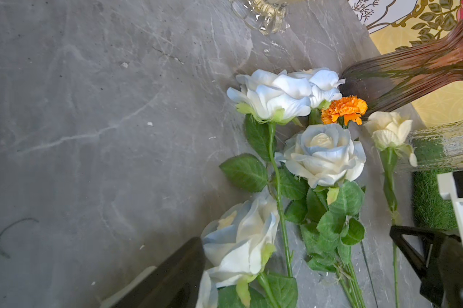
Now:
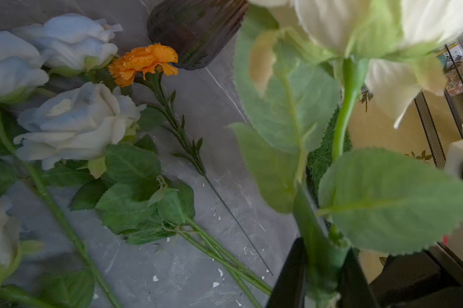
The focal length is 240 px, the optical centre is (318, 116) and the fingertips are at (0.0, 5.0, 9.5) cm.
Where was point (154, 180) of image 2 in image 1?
[345, 218]
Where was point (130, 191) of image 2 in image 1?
[332, 221]
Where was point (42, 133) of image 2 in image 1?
[311, 157]
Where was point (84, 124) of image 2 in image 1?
[340, 160]
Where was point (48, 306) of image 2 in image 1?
[274, 301]
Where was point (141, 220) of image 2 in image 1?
[329, 250]
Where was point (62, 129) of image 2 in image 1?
[328, 159]
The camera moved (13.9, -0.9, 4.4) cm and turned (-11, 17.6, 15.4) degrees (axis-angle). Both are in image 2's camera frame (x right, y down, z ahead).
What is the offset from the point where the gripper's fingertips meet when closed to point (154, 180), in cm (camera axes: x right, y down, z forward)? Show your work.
In image 1: (345, 218)
Lens distortion: small
Corrected for the turn = (345, 218) rotated by (11, -17.6, -15.4) degrees = (291, 167)
Disparity in x = 291 − 154 = 137 px
Pixels from centre = 291 − 318 = -27 px
Depth = (focal length × move right − pixels from centre × move ahead) / disparity = (240 × 13.9 − (-27) × 4.4) / 137 = (3336 − (-118.8)) / 137 = 3454.8 / 137 = 25.2 cm
Right of the camera ≈ -17.2 cm
Down from the camera ≈ 6.4 cm
From the fingertips = (right, down, depth) − fingertips = (-17.2, 6.4, 25.2) − (0.0, 5.0, 9.5) = (-17.2, 1.4, 15.7) cm
Would the fingertips close on that exact spot? no
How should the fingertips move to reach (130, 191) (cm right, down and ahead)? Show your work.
In image 1: (332, 221)
Lens distortion: small
Corrected for the turn = (332, 221) rotated by (11, -17.6, -15.4) degrees = (280, 174)
Disparity in x = 280 − 130 = 150 px
Pixels from centre = 280 − 318 = -38 px
Depth = (focal length × move right − pixels from centre × move ahead) / disparity = (240 × 13.9 − (-38) × 4.4) / 150 = (3336 − (-167.2)) / 150 = 3503.2 / 150 = 23.4 cm
Right of the camera ≈ -18.3 cm
Down from the camera ≈ 6.9 cm
From the fingertips = (right, down, depth) − fingertips = (-18.3, 6.9, 23.4) − (0.0, 5.0, 9.5) = (-18.3, 1.9, 13.9) cm
Would the fingertips close on that exact spot? no
